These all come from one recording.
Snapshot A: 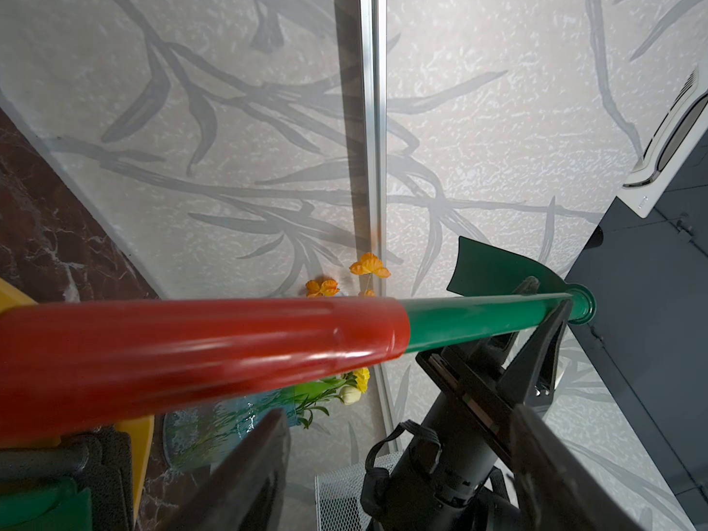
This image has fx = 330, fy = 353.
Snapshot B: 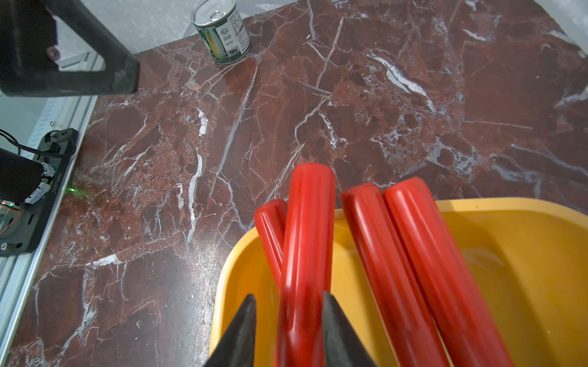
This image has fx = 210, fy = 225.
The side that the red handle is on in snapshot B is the right.
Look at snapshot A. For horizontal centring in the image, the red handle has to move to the right.
